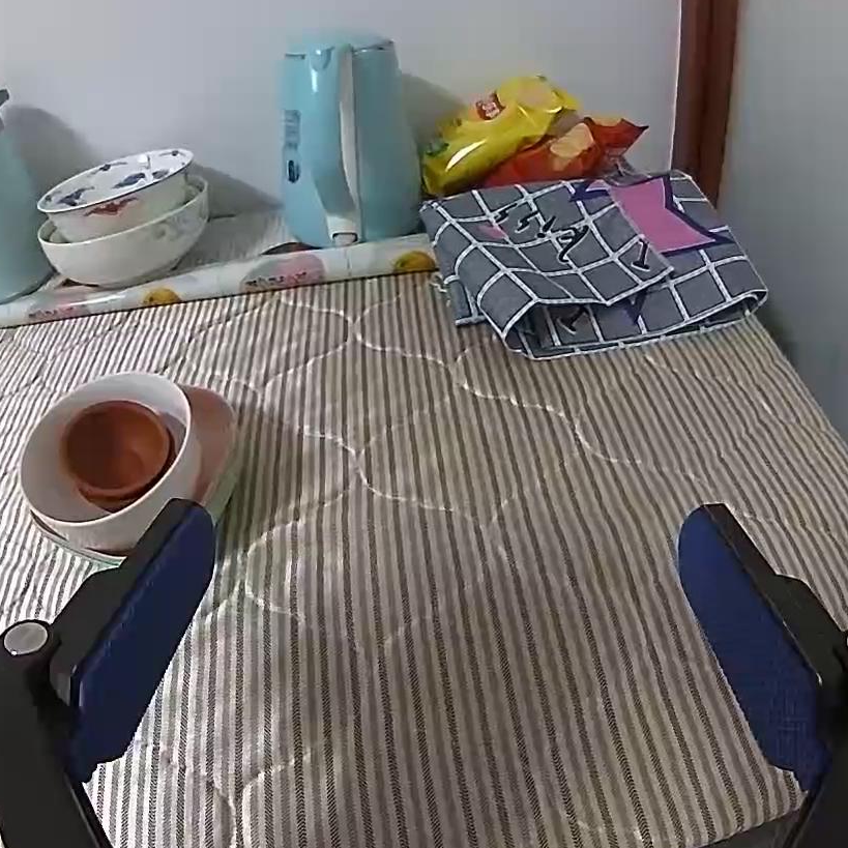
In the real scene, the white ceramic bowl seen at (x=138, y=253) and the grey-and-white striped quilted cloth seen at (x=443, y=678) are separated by 46.8cm, point to point.
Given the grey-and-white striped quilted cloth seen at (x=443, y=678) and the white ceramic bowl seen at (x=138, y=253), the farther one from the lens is the white ceramic bowl.
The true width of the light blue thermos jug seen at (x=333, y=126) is 12.7cm.
